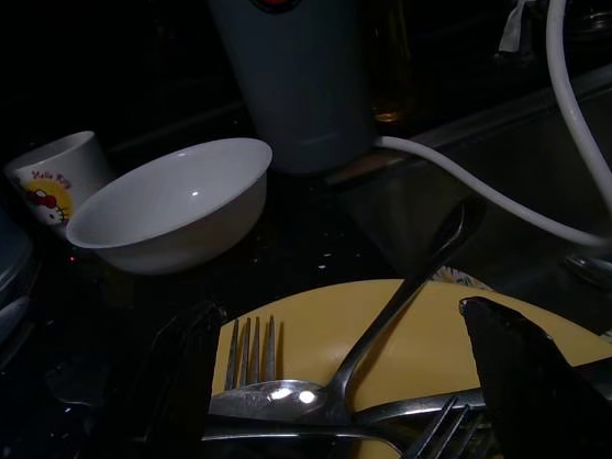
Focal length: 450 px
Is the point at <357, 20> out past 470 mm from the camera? no
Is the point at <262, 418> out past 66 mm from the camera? yes
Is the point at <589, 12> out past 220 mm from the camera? yes
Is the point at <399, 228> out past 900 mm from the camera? no
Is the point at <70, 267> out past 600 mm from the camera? no
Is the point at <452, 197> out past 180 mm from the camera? yes
